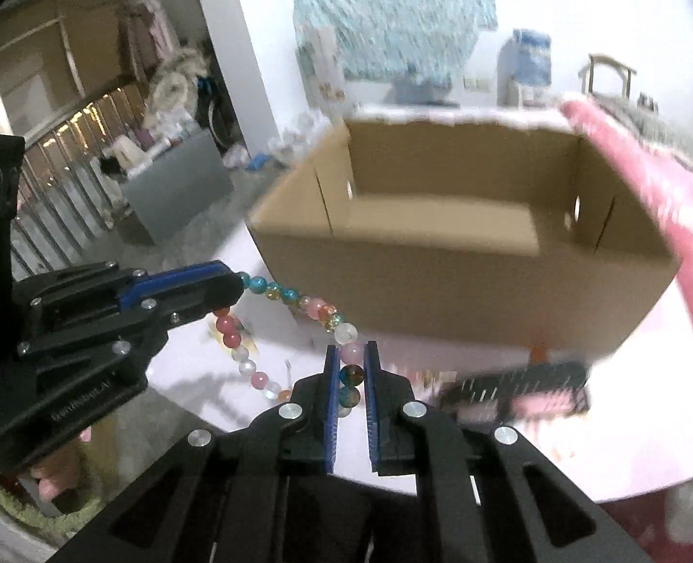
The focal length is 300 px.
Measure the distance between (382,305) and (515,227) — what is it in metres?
0.213

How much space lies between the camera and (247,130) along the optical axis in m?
1.662

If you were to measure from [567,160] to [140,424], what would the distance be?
121.8cm

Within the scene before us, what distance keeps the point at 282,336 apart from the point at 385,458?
218 millimetres

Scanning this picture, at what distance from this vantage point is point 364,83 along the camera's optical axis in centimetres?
172.8

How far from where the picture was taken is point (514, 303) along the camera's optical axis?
16.9 cm

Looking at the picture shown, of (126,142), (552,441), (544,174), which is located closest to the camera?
(552,441)

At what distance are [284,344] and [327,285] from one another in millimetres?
85

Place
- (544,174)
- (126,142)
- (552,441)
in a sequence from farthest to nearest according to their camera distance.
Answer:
(126,142)
(544,174)
(552,441)

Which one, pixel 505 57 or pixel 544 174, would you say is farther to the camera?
pixel 505 57

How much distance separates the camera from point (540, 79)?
1.183 metres

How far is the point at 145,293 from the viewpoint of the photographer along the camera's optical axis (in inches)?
4.22

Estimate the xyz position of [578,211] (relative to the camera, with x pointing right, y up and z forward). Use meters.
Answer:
(0.300, 0.091, 0.291)

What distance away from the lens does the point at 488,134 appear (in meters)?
0.279

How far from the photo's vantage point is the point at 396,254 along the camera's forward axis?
0.550ft

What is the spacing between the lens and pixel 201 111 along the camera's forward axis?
1.545 meters

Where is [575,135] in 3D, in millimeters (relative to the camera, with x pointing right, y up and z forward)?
(261, 167, 233)

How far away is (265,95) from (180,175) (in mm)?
690

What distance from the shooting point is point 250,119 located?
1596 mm

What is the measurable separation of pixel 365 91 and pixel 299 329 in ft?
6.696

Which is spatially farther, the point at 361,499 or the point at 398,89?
the point at 398,89

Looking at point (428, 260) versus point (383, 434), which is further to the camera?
point (428, 260)

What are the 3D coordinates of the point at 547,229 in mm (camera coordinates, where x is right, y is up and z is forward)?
(241, 62, 294)
